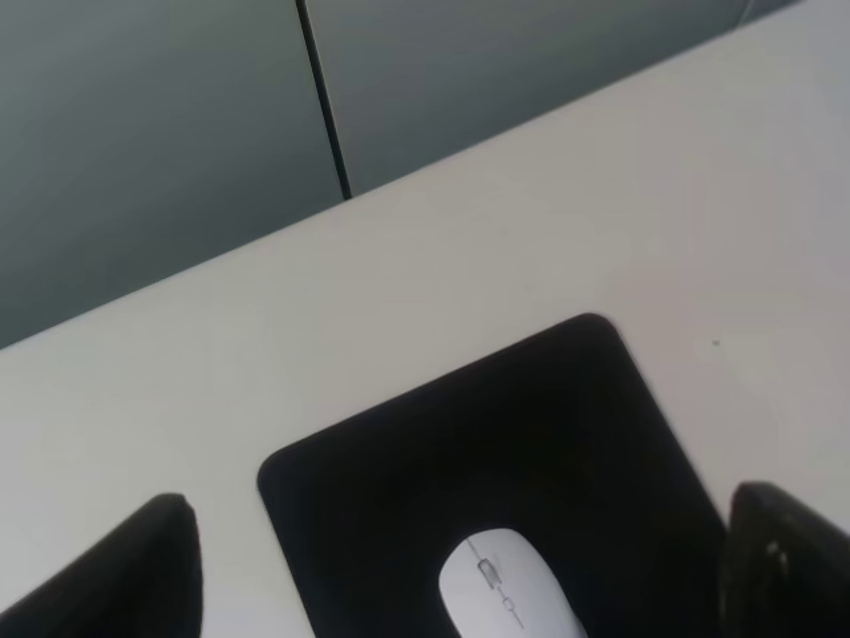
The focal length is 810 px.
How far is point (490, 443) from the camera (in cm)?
48.0
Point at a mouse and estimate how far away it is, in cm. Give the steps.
Position in the image: (511, 596)
Endpoints: (438, 582), (558, 582)
Size in the image = 558 - 438 = 120 px
Real size ≈ 6.6 cm
Distance from the camera = focal length · real size / size in the image = 810 · 6.6 / 120 = 44.5 cm
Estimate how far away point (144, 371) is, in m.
0.506
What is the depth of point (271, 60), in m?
0.581
